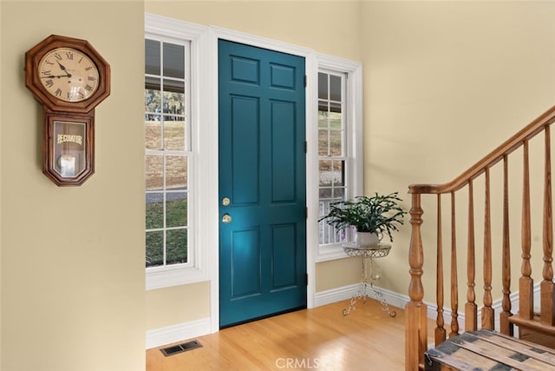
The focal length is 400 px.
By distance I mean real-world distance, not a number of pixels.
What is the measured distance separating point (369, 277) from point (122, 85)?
3.12 meters

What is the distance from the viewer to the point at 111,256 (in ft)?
6.86

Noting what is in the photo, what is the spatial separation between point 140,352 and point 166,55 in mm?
2141

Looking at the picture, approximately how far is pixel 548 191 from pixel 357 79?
2571 mm

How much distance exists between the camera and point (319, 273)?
3904 mm

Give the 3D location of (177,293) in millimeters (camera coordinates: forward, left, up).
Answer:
(3096, 775, -832)

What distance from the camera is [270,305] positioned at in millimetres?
3582

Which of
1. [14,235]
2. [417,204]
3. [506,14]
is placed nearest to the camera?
[14,235]

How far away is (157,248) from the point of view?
309 centimetres

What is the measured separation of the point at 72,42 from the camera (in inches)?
76.2

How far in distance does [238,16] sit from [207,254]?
1.98 meters

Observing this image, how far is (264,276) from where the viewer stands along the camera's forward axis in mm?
3545

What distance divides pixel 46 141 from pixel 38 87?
0.81 feet

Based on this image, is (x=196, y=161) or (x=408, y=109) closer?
(x=196, y=161)

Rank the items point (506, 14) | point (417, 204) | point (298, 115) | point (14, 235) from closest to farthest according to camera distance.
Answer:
point (14, 235) → point (417, 204) → point (506, 14) → point (298, 115)

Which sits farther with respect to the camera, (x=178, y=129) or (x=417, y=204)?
(x=178, y=129)

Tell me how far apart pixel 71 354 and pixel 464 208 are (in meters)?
2.97

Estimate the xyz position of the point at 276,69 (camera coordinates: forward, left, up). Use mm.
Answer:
(3604, 12, 1046)

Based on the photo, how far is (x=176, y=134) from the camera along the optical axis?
3174 mm

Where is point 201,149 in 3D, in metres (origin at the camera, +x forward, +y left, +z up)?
(3.17, 0.60, 0.28)

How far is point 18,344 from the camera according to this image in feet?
6.12

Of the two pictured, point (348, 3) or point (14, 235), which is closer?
point (14, 235)

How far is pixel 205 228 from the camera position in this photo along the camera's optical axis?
321cm
